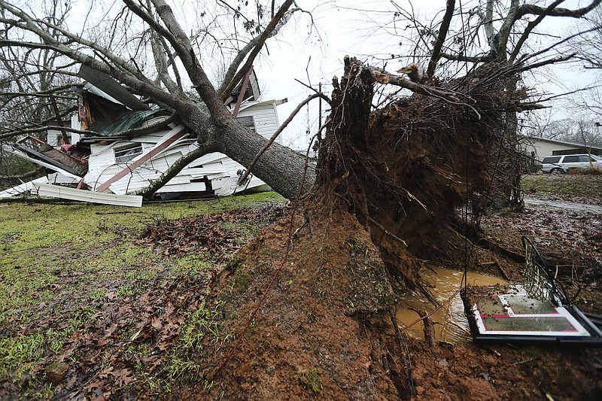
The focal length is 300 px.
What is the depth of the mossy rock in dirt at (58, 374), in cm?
221.5
